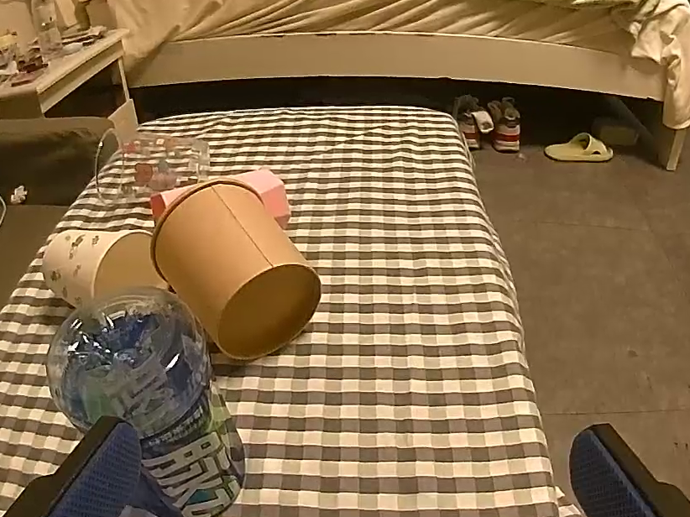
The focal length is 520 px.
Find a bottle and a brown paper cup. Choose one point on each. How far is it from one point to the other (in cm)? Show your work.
Bottle: at (43, 7), depth: about 102.7 cm
Brown paper cup: at (220, 250), depth: about 29.2 cm
Gap across the image: about 99.4 cm
Depth gap = 102.7 - 29.2 = 73.5 cm
Total distance = sqrt(gap across the image^2 + depth gap^2) = sqrt(99.4^2 + 73.5^2) = 123.6 cm
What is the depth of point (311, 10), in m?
1.360
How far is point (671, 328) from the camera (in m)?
1.008
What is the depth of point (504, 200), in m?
1.393
